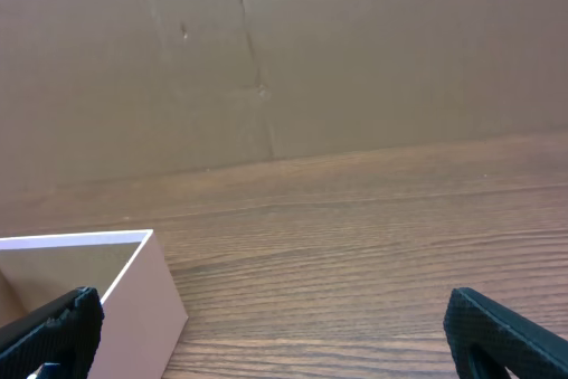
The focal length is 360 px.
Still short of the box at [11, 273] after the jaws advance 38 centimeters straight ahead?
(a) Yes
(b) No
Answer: (b)
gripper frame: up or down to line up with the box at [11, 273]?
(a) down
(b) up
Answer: (a)
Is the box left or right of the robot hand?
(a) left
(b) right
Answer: (a)
